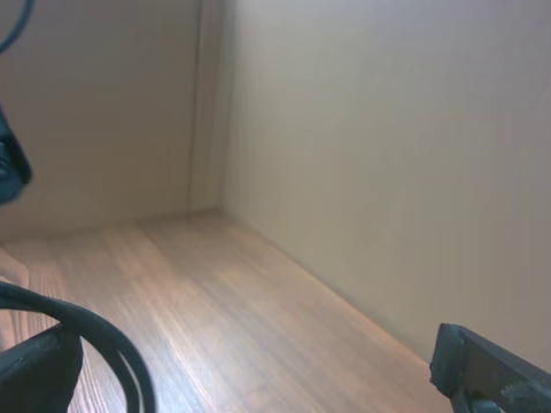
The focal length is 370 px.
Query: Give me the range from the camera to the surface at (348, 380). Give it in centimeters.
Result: The camera is 62.0 cm from the surface at (348, 380).
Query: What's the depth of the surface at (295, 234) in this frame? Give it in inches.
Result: Its depth is about 36.7 in.
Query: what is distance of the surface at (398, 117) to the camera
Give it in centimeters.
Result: Maybe 66.6 cm.
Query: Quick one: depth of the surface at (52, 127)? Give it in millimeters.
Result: Around 825 mm.
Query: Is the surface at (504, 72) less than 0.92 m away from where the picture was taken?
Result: Yes
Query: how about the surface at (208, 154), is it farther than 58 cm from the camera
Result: Yes
